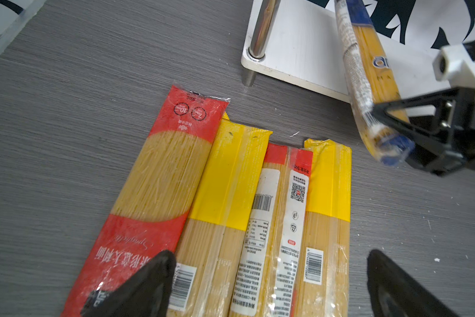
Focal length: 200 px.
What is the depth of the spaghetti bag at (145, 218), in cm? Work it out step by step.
True size: about 8.0 cm
Edge pixels: (115, 203), (179, 235)
Apparent size = sqrt((179 - 115)^2 + (235 - 203)^2) = 72 px
Distance from the camera = focal length * true size / apparent size = 200 * 8.0 / 72 = 22.2 cm
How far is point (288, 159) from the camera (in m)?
0.305
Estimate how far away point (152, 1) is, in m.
0.374
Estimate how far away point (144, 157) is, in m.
0.250
